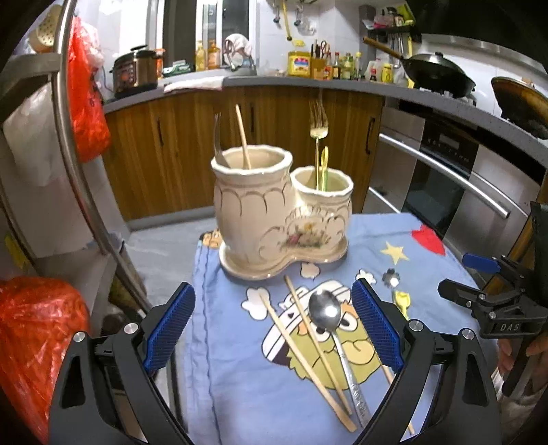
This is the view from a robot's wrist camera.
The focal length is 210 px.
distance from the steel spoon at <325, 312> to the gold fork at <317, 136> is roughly 23.5 centimetres
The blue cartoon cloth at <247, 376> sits 17.1 centimetres from the camera.
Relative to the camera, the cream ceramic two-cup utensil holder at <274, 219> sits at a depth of 21.1 centimetres.
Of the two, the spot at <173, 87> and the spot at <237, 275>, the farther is the spot at <173, 87>.
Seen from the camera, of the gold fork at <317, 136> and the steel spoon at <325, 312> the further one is the gold fork.
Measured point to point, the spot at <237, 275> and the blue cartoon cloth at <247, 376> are 12.4 centimetres apart.
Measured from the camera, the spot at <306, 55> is 108.6 centimetres away.
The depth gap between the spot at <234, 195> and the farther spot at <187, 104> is 61.9 centimetres.
